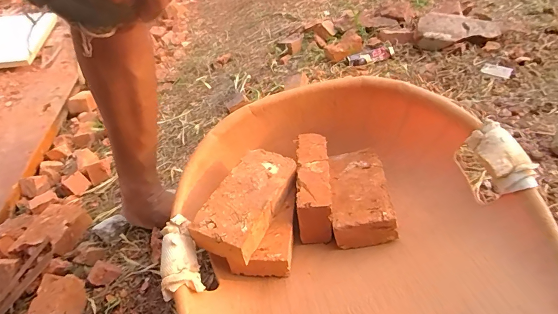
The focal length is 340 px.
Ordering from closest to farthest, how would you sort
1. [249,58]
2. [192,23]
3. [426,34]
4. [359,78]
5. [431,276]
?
[431,276] → [359,78] → [426,34] → [249,58] → [192,23]

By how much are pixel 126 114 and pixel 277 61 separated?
46.4cm

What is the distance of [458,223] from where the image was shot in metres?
0.436

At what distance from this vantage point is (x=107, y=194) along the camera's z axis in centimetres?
72.3

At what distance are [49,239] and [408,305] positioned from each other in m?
0.595

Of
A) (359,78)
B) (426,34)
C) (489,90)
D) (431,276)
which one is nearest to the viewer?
(431,276)

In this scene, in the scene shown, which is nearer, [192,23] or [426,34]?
[426,34]

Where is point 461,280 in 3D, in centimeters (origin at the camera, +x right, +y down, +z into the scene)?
(20.0, 13.6, 37.6)

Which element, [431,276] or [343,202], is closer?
[431,276]

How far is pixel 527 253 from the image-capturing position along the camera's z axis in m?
0.364

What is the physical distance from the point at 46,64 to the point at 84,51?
85.0 cm

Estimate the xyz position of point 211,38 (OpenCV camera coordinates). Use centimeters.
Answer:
(-22.0, -38.7, 111.8)

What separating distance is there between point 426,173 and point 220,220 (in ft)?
1.019

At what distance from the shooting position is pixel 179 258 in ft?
1.312

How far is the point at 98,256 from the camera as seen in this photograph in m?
0.597

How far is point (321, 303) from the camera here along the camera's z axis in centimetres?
39.9

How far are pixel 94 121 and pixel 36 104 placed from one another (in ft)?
0.551

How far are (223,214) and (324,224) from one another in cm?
13.3

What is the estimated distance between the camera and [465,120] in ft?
1.516

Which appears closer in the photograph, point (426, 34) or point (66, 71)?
point (426, 34)

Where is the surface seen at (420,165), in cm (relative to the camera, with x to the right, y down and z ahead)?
(21.4, 1.3, 51.9)

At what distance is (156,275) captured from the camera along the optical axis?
0.547m

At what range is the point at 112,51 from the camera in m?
0.417
